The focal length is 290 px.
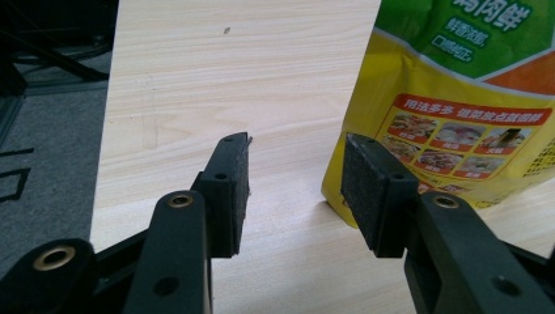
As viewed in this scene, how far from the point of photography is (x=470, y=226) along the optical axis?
0.063m

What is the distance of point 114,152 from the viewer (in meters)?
0.190

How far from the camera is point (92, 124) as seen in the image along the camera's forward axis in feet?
3.459

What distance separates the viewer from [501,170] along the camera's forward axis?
116mm

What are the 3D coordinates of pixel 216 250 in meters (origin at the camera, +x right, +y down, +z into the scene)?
(-0.018, 0.028, 0.084)

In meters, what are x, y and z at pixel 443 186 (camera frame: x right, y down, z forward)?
(0.074, 0.013, 0.126)

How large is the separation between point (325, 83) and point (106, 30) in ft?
4.522

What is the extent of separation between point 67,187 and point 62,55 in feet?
1.902

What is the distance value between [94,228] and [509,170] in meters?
0.204

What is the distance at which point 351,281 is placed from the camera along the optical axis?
146mm

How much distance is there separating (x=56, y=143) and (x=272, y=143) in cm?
110.5

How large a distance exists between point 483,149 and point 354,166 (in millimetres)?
52

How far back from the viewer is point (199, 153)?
0.193 metres

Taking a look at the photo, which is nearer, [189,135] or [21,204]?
[189,135]

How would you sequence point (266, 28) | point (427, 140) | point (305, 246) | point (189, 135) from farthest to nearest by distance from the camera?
1. point (266, 28)
2. point (189, 135)
3. point (305, 246)
4. point (427, 140)

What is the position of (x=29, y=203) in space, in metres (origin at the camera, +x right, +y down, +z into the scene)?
(-0.745, 0.139, 0.847)

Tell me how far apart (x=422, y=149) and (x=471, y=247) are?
2.39 inches

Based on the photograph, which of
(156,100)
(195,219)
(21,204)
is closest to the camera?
(195,219)

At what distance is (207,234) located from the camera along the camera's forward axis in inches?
2.73

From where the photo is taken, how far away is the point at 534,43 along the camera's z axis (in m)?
0.076

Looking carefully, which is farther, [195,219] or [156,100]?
[156,100]

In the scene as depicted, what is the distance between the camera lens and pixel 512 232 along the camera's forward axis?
0.170 m

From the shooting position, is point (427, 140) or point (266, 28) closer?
point (427, 140)
